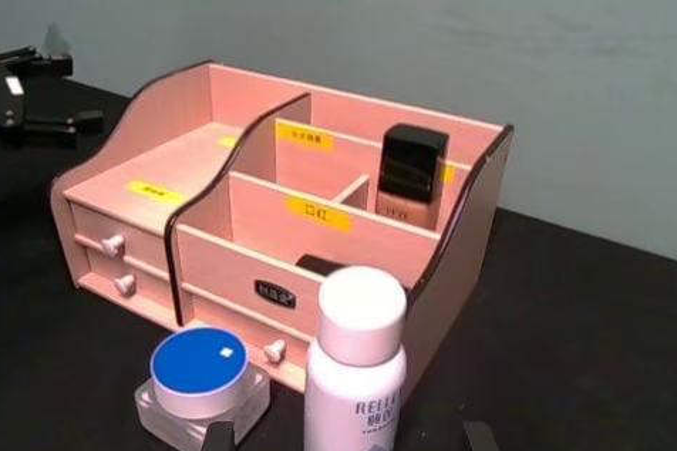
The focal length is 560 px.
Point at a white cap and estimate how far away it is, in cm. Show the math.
Pixel: (361, 299)
Edge pixels: (359, 366), (364, 266)
Apparent span = sqrt((364 - 359)^2 + (366 - 266)^2) = 100 px
True span: about 4.1 cm
Depth = focal length * true span / apparent span = 560 * 4.1 / 100 = 23.0 cm
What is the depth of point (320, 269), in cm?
37.2
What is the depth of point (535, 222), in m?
0.554
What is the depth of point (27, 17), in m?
0.870
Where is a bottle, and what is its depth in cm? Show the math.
Pixel: (356, 359)
Edge pixels: (304, 394), (400, 406)
Apparent span = sqrt((400 - 304)^2 + (406 - 394)^2) = 97 px
True span: about 4.2 cm
Depth = focal length * true span / apparent span = 560 * 4.2 / 97 = 24.2 cm
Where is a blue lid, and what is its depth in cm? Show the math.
Pixel: (198, 360)
Edge pixels: (151, 361), (246, 361)
Apparent span = 246 - 151 = 95 px
True span: about 5.3 cm
Depth = focal length * true span / apparent span = 560 * 5.3 / 95 = 31.2 cm
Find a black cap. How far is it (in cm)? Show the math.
Pixel: (413, 147)
Edge pixels: (404, 197), (418, 127)
Apparent span = sqrt((418 - 404)^2 + (197 - 127)^2) = 71 px
True span: about 4.5 cm
Depth = focal length * true span / apparent span = 560 * 4.5 / 71 = 35.5 cm
